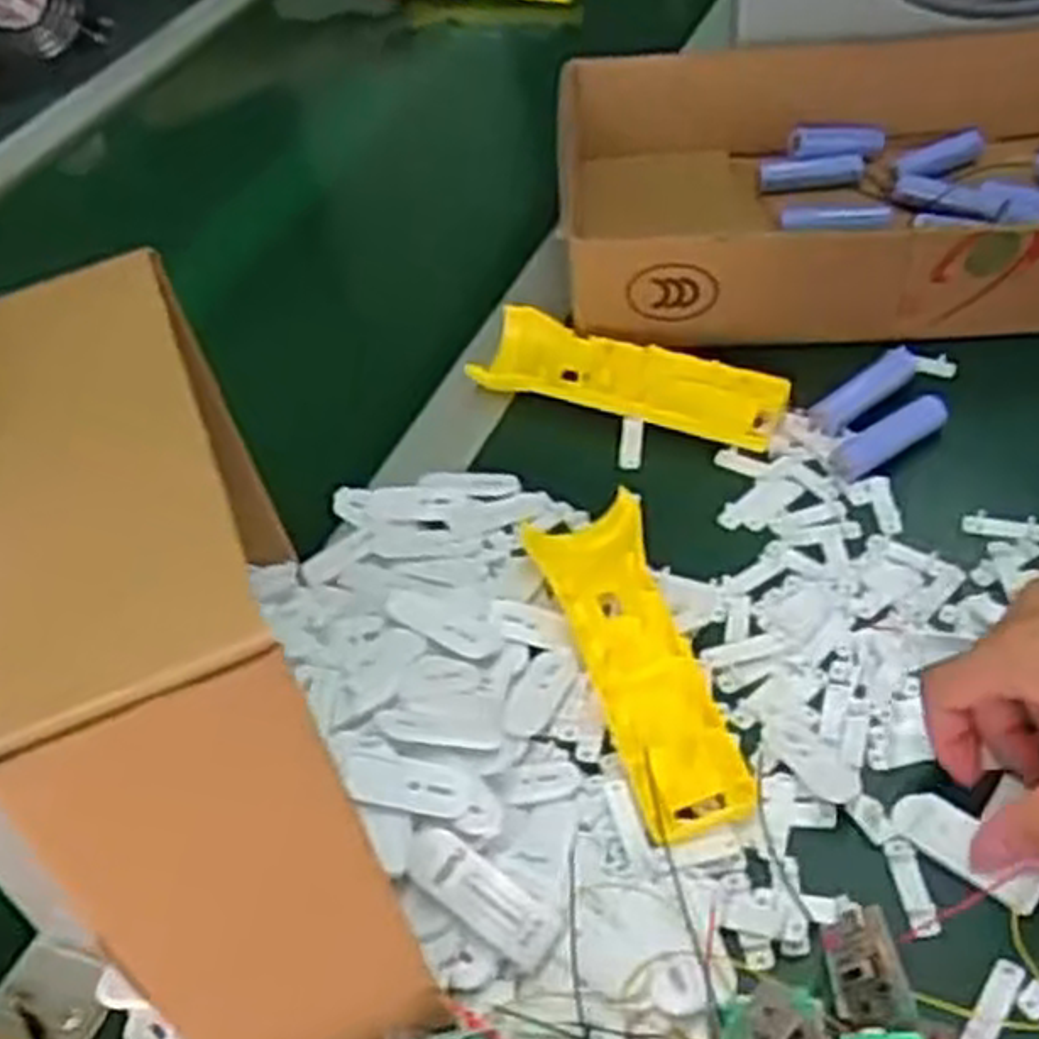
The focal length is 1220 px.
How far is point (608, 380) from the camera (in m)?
0.625
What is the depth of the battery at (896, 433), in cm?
60.6
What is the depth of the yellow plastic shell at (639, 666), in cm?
50.1
